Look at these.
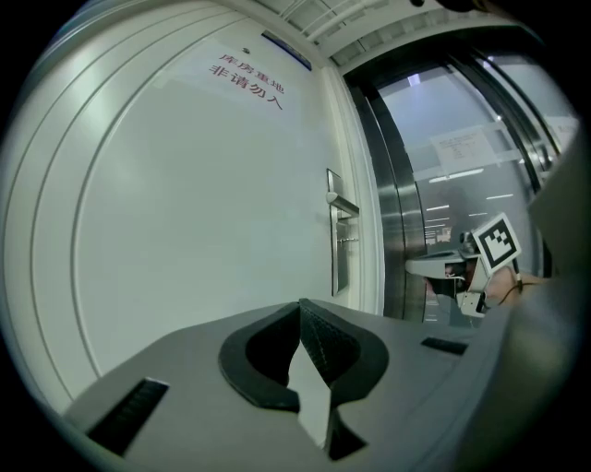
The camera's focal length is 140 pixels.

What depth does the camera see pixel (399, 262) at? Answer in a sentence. Judging by eye, pixel (399, 262) is 0.580 meters from the camera.
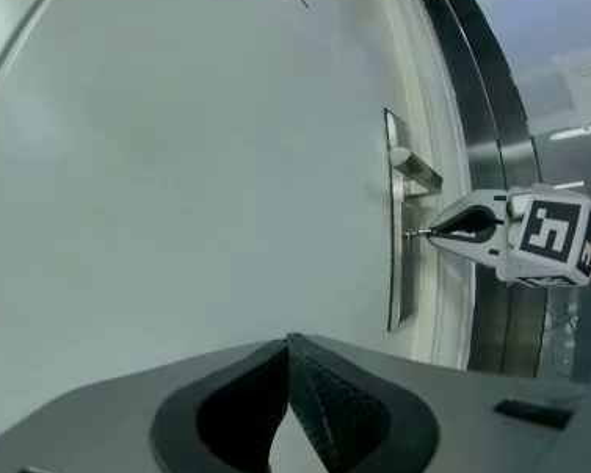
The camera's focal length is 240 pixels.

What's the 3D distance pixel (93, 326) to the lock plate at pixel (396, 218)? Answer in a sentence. Measured point to point, pixel (93, 326) and the lock plate at pixel (396, 218) are 0.347 meters apart.
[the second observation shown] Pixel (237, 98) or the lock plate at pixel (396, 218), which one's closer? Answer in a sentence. In the comparison between the lock plate at pixel (396, 218) and pixel (237, 98), the closer to the camera is pixel (237, 98).
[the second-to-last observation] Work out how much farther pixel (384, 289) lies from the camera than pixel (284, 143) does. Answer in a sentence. The distance from the camera to pixel (384, 289) exceeds that to pixel (284, 143) by 0.302 meters.
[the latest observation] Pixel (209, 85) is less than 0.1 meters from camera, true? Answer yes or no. no
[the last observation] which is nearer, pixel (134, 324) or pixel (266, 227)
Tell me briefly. Depth-wise, of pixel (134, 324) and pixel (266, 227), the nearer is pixel (134, 324).
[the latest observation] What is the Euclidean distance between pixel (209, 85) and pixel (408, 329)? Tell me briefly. As the crow flies, pixel (209, 85) to pixel (408, 329) is 0.406 meters.
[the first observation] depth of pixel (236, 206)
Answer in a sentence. Judging by eye, pixel (236, 206) is 0.181 meters from the camera.
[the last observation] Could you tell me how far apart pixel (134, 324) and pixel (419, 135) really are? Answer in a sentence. The actual distance between pixel (134, 324) and pixel (419, 135) is close to 0.477 meters.
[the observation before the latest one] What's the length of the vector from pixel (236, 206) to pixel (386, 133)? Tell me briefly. The estimated distance from pixel (386, 133) to pixel (236, 206) is 1.034 meters.
